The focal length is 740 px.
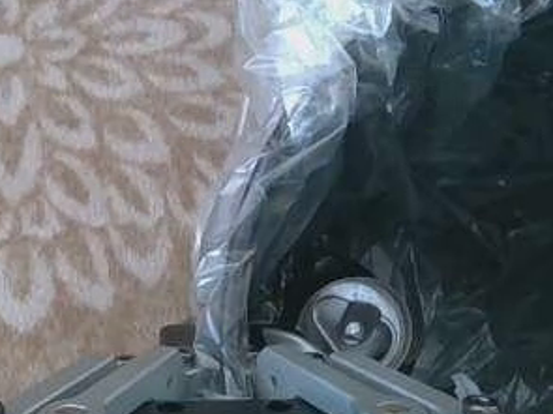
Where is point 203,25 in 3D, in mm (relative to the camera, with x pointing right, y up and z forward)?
(-59, 146, 586)

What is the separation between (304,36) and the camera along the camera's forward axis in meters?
0.18

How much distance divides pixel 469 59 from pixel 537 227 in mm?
71

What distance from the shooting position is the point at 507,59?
211 mm

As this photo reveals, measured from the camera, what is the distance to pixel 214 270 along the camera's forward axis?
168 mm

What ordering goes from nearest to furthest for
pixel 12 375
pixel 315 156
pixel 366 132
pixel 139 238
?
pixel 315 156
pixel 366 132
pixel 12 375
pixel 139 238

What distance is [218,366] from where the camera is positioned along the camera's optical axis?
173 millimetres

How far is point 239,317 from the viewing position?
0.17 metres

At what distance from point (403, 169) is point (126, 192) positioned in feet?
1.04

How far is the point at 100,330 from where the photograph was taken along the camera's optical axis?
18.04 inches

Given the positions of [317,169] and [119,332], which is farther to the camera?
[119,332]

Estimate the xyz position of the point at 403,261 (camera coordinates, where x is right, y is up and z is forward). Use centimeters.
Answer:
(3.9, -1.7, 23.9)

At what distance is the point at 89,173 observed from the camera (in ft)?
1.66

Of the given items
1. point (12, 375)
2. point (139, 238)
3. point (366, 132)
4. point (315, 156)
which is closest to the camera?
point (315, 156)

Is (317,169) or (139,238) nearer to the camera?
(317,169)

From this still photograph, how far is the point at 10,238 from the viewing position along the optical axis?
0.47 m

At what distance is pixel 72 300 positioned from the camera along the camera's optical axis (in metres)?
0.46

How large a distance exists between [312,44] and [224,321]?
0.230 ft

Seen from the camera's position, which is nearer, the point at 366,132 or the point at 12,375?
the point at 366,132

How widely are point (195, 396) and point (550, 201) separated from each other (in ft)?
0.43

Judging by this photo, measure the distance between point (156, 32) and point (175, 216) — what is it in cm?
16.2

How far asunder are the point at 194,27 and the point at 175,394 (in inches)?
18.06

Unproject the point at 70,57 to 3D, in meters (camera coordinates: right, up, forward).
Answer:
(-0.158, 0.115, 0.546)
